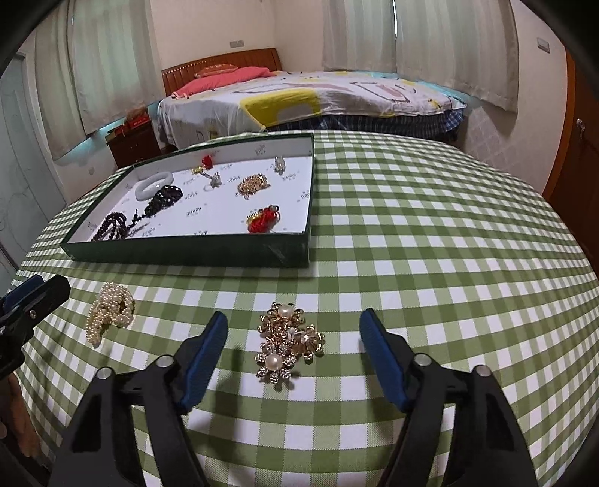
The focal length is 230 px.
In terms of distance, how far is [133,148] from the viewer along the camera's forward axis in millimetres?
1521

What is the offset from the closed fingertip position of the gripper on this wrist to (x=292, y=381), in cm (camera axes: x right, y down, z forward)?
(-0.1, 3.3, -1.4)

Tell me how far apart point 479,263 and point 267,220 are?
0.643 feet

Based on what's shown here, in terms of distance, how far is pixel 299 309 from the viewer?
14.4 cm

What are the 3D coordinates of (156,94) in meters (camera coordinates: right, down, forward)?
(-1.319, -1.574, 1.512)

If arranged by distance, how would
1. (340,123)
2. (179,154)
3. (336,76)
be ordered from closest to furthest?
1. (179,154)
2. (340,123)
3. (336,76)

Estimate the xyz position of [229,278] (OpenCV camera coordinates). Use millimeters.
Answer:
(-48, 16, 170)

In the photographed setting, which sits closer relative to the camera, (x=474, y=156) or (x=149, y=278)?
(x=149, y=278)

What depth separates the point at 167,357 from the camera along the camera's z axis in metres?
0.071

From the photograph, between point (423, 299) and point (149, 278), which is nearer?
point (423, 299)

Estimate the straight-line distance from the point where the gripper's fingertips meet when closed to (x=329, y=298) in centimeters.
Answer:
3.3

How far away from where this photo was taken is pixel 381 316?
0.449ft

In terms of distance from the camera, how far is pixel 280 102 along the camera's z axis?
1.538ft

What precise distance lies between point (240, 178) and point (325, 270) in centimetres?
17.9

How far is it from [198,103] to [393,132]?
748 mm

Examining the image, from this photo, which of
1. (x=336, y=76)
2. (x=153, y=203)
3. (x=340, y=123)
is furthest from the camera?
(x=336, y=76)

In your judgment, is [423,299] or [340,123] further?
[340,123]

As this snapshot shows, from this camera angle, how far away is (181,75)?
1.553 metres

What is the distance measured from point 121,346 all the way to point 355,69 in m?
2.093

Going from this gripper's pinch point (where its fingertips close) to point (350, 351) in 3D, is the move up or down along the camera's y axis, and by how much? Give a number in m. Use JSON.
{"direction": "down", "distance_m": 0.019}

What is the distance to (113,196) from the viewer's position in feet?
0.946

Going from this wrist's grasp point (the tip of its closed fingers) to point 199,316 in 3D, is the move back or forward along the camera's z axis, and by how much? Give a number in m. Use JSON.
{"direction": "forward", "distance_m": 0.020}

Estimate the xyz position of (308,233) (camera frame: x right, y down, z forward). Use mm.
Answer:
(11, -15, 147)

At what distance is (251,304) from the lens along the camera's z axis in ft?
0.502

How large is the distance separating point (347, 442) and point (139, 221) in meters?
0.305

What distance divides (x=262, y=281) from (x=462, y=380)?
5.49 inches

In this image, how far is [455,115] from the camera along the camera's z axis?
34.27 inches
